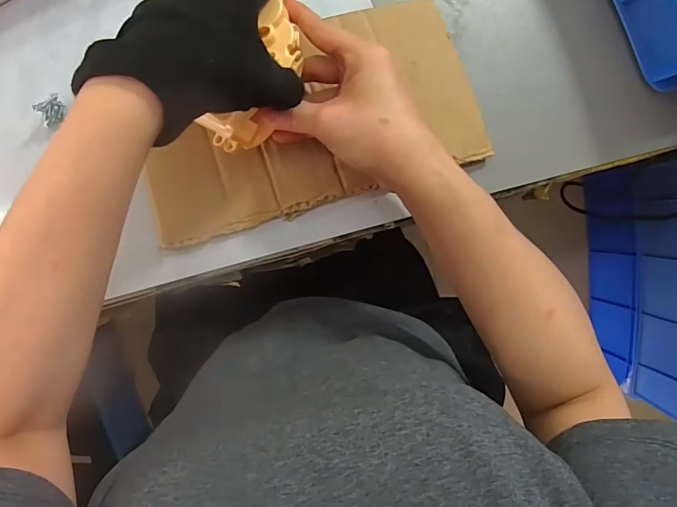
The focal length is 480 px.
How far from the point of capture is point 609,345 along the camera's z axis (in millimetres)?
1086

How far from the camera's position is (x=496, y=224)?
0.262 meters

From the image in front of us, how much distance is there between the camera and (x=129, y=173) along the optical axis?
0.188 meters

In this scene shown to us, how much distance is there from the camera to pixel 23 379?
17.1 centimetres

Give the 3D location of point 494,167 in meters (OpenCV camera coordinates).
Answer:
(0.119, -0.064, 0.342)

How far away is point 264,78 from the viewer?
0.764ft

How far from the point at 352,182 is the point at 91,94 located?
0.601 feet

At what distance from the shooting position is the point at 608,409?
0.887 ft

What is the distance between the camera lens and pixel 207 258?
317 mm

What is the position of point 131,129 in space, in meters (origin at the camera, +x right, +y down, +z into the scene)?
(-0.083, -0.053, 0.179)

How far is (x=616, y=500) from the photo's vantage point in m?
0.189

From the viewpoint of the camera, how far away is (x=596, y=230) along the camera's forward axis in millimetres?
1075

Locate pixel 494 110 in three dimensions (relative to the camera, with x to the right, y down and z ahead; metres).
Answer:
(0.122, -0.107, 0.338)
